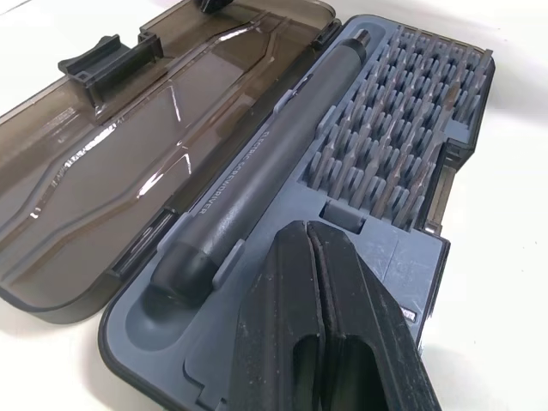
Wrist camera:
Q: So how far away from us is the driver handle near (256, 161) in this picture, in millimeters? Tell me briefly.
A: From the lens, the driver handle near (256, 161) is about 116 mm away.
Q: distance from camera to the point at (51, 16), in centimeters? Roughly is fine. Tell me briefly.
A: From where the picture was taken, the point at (51, 16) is about 21 cm away.
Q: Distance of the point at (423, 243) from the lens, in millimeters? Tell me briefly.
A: The distance between the lens and the point at (423, 243) is 109 mm.
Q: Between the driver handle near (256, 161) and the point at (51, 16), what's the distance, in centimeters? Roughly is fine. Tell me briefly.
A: Straight-line distance, the driver handle near (256, 161) to the point at (51, 16): 19 cm.
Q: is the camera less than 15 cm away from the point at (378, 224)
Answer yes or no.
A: Yes.
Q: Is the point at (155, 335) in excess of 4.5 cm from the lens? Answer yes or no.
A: Yes.
